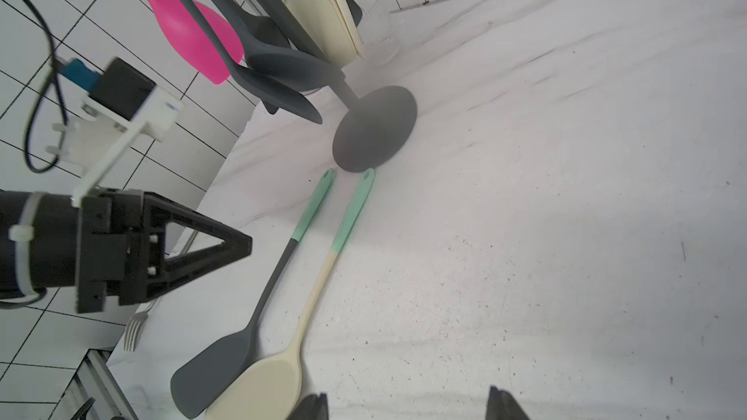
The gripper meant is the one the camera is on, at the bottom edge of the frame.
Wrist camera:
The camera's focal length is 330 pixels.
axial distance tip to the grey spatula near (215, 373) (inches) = 8.2
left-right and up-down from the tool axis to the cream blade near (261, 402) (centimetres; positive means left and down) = +15.8, +23.8
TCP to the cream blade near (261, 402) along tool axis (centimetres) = 17.8
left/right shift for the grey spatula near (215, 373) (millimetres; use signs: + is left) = +222
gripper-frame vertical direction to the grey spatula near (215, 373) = down
